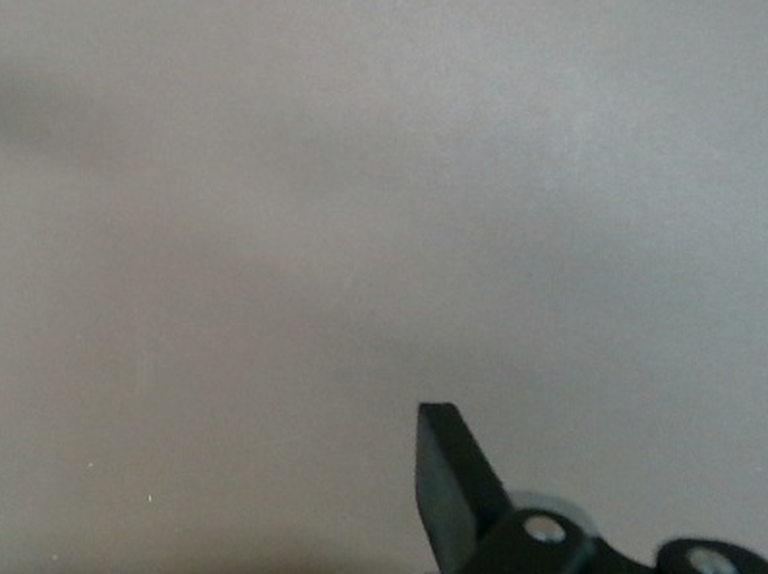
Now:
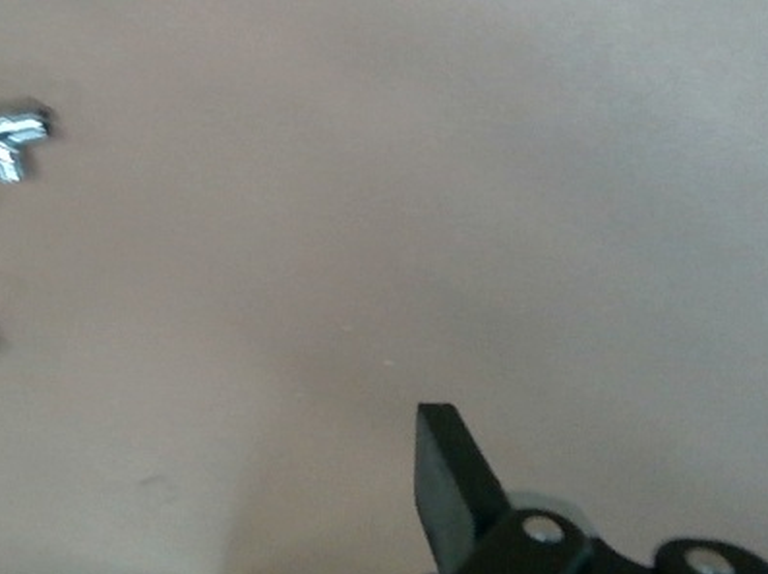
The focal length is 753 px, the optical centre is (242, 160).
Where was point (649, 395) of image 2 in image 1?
hidden
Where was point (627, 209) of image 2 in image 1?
[374, 273]
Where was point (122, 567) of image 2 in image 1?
out of view
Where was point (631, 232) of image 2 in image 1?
[386, 298]
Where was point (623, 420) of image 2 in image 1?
hidden
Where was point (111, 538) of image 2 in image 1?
out of view
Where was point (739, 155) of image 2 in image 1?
[477, 193]
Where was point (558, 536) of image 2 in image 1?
on the gripper
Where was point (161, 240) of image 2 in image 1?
out of view
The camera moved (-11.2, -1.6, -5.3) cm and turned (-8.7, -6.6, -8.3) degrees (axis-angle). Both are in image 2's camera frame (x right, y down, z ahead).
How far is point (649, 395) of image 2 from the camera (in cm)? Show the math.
Same point in image 1: hidden, so can't triangulate
Estimated depth ≈ 45.8 cm
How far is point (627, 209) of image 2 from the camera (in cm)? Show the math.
Same point in image 1: (374, 273)
Lens distortion: small
Without the rotation = (374, 273) rotated by (8.7, 6.6, 8.3) degrees = (453, 184)
Shift in x = 453 − 627 = -174 px
Pixels from centre = 453 − 242 = 211 px
Depth = (focal length × move right − pixels from centre × move ahead) ÷ shift = (753 × (-11.2) − 211 × (-5.3)) ÷ (-174) = (-8433.6 − (-1118.3)) ÷ (-174) = -7315.3 ÷ (-174) = 42.0 cm
